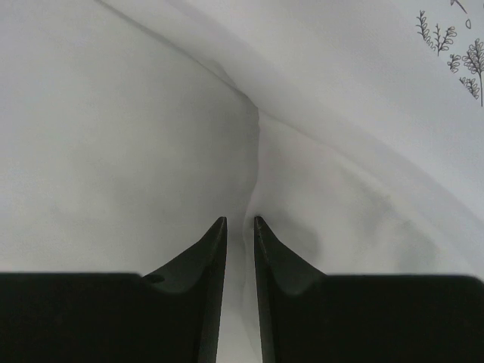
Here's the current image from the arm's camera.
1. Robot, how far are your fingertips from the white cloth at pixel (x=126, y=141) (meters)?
Approx. 0.069m
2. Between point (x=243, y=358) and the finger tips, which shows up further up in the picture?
The finger tips
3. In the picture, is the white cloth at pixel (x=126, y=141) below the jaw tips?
No
